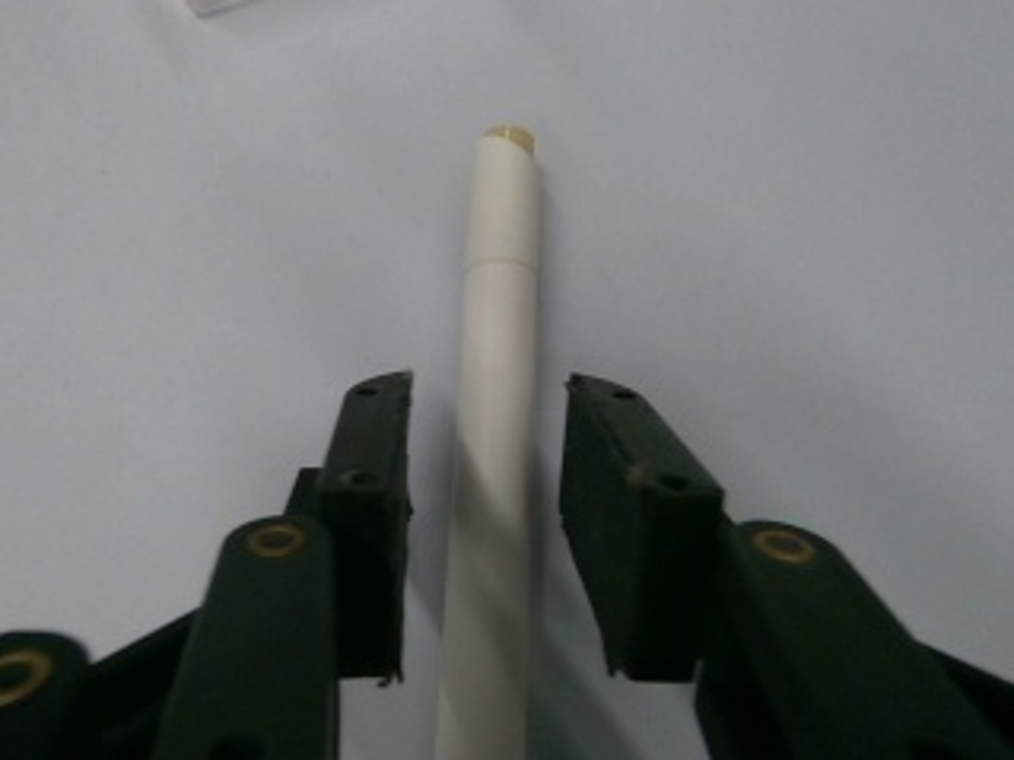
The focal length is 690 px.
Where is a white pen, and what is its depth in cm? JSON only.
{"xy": [487, 637], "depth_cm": 10.2}
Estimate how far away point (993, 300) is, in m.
0.122
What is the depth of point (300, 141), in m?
0.141
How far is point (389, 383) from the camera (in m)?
0.092
